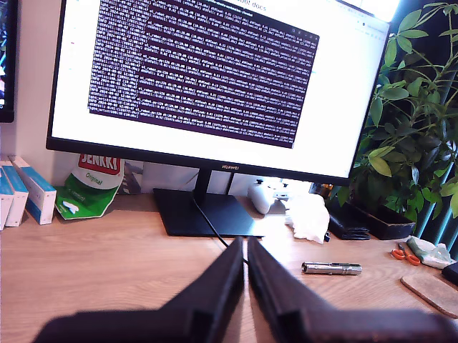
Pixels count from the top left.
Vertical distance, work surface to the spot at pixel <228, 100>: 22.9 cm
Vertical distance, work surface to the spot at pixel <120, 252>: 0.0 cm
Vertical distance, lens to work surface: 26.3 cm
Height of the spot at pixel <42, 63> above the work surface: 21.4 cm
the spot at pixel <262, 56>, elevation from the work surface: 31.0 cm
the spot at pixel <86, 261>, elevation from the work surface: 0.0 cm
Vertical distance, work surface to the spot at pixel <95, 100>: 18.8 cm
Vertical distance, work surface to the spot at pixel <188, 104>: 21.0 cm
